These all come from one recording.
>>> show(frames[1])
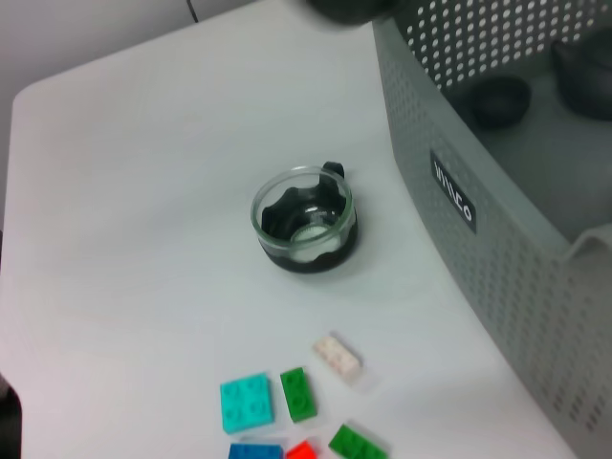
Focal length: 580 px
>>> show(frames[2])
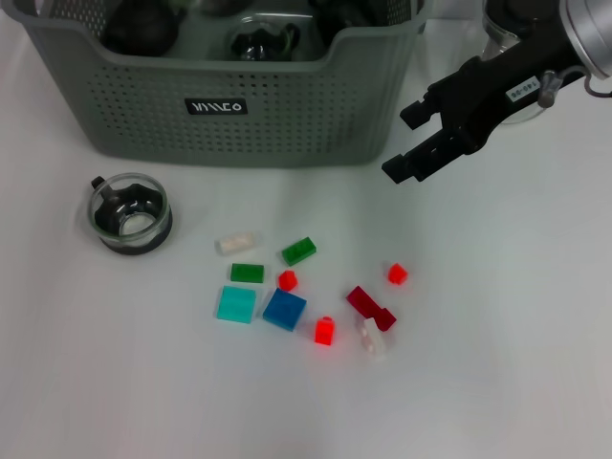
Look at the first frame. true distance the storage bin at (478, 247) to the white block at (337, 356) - 12.4 cm
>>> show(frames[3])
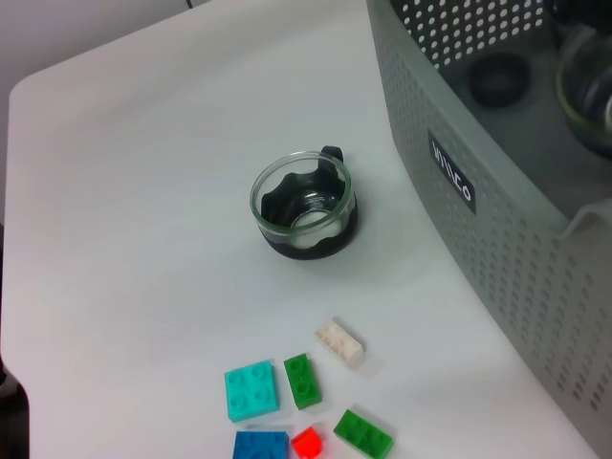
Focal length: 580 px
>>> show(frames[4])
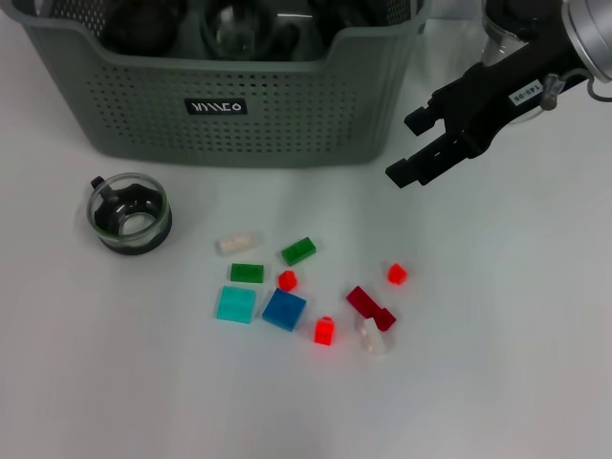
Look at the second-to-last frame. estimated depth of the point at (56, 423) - 40.2 cm
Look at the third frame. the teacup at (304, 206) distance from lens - 44.7 cm
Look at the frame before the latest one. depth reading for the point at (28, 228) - 52.8 cm
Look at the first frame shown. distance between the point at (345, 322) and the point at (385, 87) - 17.0 cm
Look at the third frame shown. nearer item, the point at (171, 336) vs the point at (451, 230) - the point at (451, 230)
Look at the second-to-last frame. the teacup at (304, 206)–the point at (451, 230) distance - 12.5 cm
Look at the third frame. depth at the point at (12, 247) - 51.9 cm
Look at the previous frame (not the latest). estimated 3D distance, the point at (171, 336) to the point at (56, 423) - 9.4 cm
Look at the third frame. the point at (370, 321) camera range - 39.1 cm
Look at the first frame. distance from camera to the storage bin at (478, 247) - 31.5 cm
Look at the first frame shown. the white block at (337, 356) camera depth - 38.2 cm
